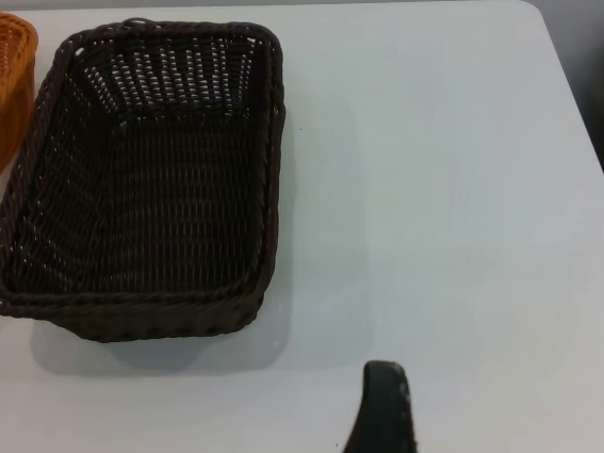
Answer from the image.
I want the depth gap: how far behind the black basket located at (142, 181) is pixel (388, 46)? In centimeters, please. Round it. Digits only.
9
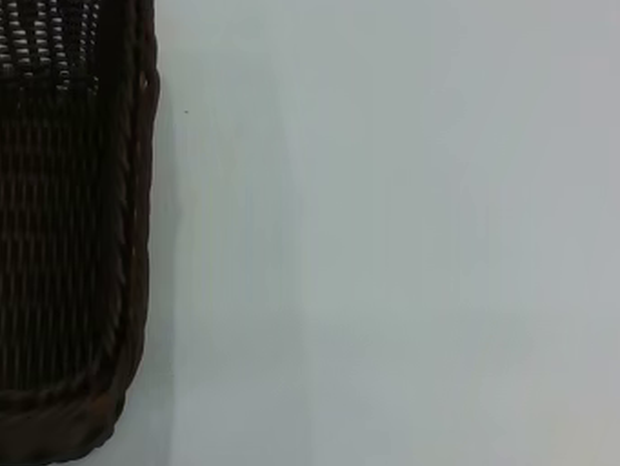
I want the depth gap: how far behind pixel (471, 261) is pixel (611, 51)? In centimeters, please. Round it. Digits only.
10
